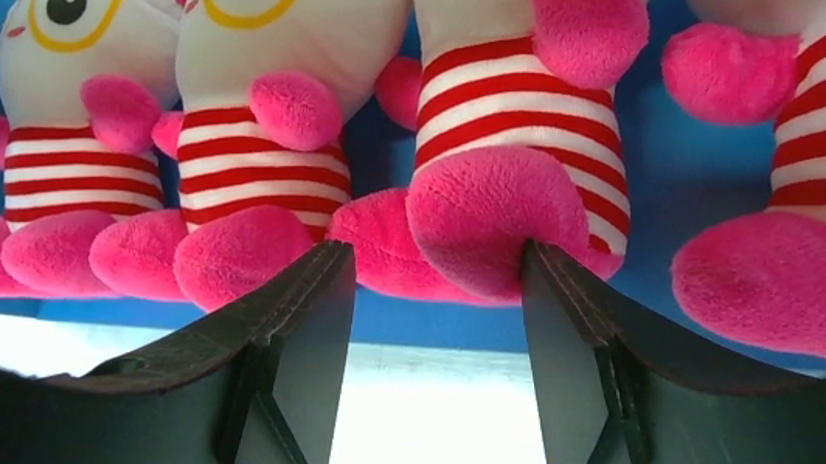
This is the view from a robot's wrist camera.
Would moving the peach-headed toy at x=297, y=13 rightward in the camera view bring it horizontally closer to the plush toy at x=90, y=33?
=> No.
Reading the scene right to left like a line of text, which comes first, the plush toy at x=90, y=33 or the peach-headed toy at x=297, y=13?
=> The peach-headed toy.
